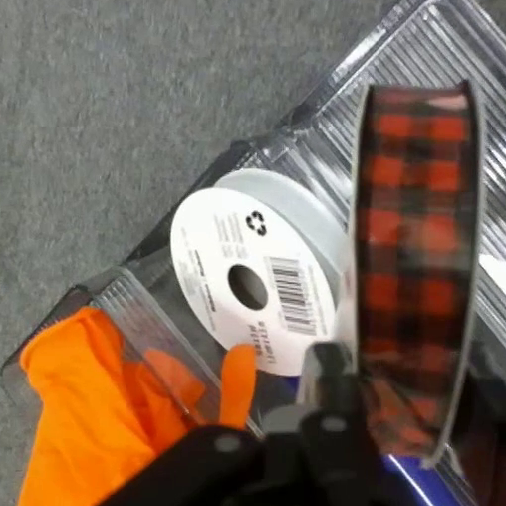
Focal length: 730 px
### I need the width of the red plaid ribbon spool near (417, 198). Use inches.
1 in or so.

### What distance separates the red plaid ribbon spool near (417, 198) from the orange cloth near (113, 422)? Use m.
Close to 0.15 m.

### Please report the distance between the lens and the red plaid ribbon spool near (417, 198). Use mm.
145 mm from the camera.

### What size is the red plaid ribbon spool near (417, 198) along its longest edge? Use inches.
It measures roughly 3 in.

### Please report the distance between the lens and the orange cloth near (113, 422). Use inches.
It's 10 in away.

